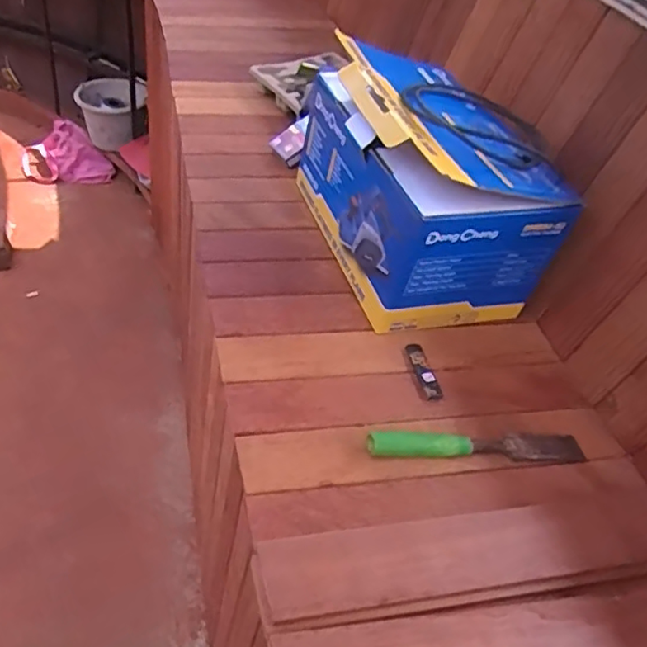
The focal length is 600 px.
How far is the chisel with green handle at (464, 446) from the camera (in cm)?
62.1
